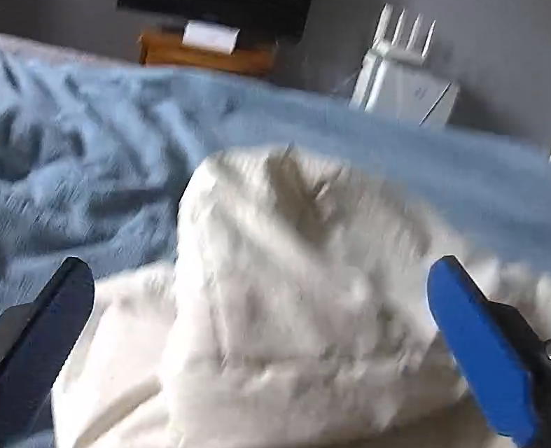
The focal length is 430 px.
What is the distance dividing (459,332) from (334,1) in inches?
68.99

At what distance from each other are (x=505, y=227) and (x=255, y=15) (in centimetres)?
125.8

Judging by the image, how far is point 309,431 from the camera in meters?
0.213

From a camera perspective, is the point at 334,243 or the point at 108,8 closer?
the point at 334,243

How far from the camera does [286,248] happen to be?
10.82 inches

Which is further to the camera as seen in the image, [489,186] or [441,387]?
[489,186]

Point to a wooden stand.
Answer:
(204, 59)

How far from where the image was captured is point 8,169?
0.411 m

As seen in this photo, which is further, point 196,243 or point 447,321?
point 196,243

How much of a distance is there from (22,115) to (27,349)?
49.6cm

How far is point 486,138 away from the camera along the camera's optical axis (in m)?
0.801

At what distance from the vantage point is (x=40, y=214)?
0.377 meters

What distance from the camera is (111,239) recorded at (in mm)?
395

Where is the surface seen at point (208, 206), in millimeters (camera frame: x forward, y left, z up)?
(286, 45, 11)

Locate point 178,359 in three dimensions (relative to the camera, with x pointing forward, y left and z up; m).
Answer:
(0.222, 0.051, -0.075)

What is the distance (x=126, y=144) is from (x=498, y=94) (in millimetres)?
1813

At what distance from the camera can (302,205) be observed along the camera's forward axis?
1.071 ft

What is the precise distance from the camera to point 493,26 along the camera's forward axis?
1593 mm
